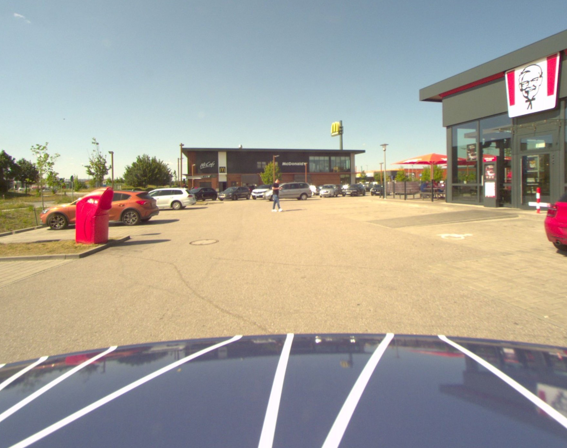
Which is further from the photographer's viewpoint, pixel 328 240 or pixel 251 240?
pixel 251 240

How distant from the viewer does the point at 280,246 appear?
7.85 metres

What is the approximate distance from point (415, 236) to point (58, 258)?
915 centimetres

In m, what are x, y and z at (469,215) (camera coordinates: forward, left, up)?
(11.45, -7.30, 0.37)

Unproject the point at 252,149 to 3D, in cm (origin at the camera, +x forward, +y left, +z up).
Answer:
(6115, 659, 1583)

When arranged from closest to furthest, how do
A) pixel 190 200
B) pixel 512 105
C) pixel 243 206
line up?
pixel 512 105, pixel 190 200, pixel 243 206

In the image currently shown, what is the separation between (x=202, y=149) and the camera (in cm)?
5886

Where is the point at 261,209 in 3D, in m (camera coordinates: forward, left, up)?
(18.27, 1.37, 0.93)

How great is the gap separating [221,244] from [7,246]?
22.6 ft

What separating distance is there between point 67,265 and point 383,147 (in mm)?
20055

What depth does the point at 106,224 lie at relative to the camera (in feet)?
26.9

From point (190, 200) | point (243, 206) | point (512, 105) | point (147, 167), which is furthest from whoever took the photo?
point (147, 167)

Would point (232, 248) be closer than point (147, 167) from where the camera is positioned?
Yes

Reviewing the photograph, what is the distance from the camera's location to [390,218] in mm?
12292

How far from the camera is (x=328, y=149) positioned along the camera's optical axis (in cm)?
6505

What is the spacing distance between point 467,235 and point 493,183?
599cm

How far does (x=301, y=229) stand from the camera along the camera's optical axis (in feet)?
34.4

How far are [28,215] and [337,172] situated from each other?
5701cm

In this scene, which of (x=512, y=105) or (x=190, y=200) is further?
(x=190, y=200)

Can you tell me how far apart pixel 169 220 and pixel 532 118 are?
1643 centimetres

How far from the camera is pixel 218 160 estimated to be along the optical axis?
61.7 meters

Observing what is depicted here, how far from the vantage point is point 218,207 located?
21716 millimetres

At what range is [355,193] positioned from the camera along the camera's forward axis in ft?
109
